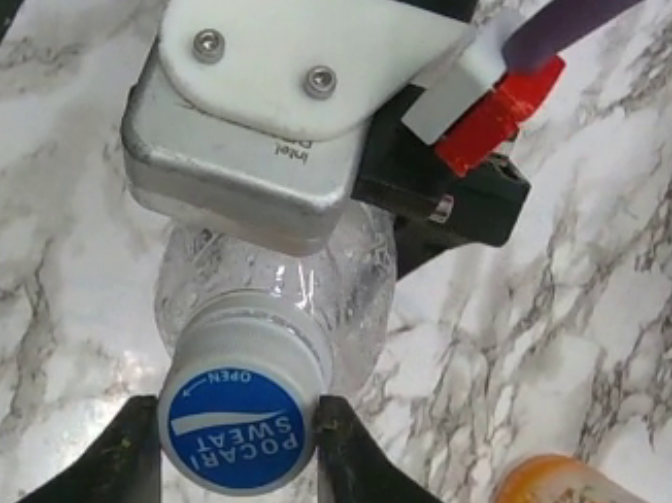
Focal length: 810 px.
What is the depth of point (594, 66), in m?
0.437
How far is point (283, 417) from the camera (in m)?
0.141
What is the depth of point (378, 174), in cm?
14.2
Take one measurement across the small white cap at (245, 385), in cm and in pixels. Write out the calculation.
True size ≈ 3.9 cm
Edges: (220, 492), (267, 296)
Size in pixels = √((267 - 220)² + (492 - 296)²) = 202 px
